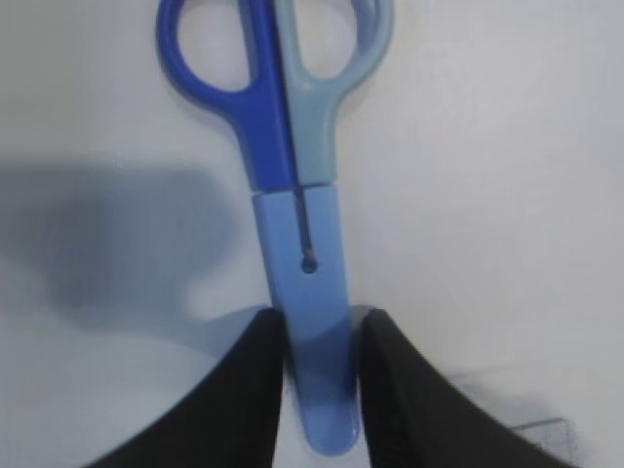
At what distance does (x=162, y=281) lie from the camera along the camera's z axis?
0.118 meters

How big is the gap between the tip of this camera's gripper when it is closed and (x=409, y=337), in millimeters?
22

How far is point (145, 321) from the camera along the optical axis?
0.392 feet

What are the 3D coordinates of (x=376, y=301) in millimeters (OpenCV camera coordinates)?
(16, 21, 120)

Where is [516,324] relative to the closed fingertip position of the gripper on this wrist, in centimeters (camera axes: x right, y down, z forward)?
(4.9, -0.5, 0.1)

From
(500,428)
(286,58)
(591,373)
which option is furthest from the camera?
(591,373)

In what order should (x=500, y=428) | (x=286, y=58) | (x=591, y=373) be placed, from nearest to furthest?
1. (x=500, y=428)
2. (x=286, y=58)
3. (x=591, y=373)

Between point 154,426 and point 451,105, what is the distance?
0.090 metres

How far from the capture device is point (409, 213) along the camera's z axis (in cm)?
11.7

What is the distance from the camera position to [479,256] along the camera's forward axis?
0.119 m

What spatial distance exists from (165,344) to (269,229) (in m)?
0.042

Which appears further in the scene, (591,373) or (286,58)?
(591,373)

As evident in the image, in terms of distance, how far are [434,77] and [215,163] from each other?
55mm

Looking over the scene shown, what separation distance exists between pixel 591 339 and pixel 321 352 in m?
0.069

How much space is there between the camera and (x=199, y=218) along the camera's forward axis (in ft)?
0.380

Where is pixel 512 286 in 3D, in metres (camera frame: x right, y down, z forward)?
(0.050, 0.017, 0.120)

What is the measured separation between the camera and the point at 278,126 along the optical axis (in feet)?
0.338

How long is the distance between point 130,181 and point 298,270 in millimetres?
45

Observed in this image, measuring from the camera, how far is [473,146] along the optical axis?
0.115 m

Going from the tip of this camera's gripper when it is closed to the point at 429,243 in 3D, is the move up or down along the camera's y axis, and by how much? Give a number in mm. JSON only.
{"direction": "up", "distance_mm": 26}

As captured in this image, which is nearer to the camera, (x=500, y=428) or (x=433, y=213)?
(x=500, y=428)

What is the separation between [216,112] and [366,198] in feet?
0.133

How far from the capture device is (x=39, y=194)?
0.114 metres

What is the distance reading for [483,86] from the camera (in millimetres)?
113

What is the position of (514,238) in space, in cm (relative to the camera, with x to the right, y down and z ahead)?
(4.9, 0.5, 11.8)

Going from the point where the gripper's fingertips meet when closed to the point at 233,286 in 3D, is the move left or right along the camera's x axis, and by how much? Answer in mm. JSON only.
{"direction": "left", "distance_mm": 22}

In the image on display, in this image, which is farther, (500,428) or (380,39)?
(380,39)
